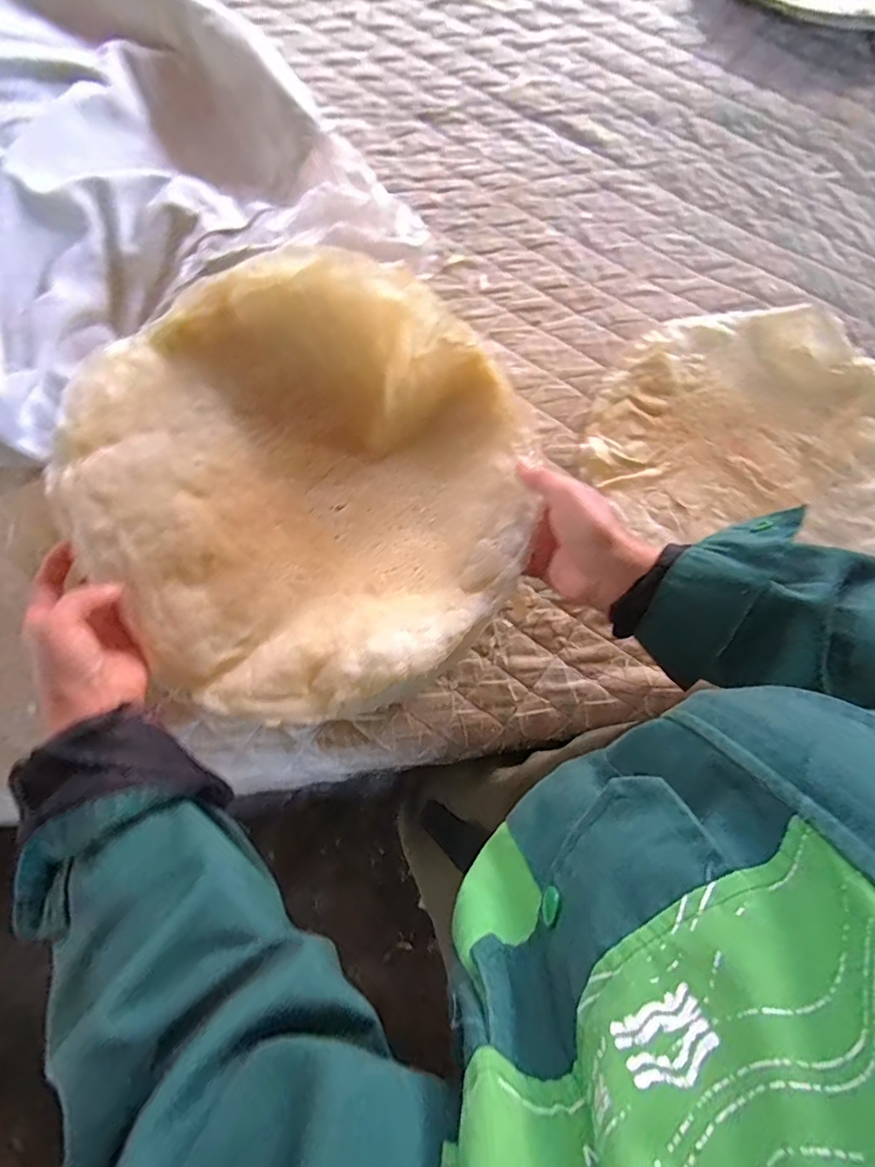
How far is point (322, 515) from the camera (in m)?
0.374
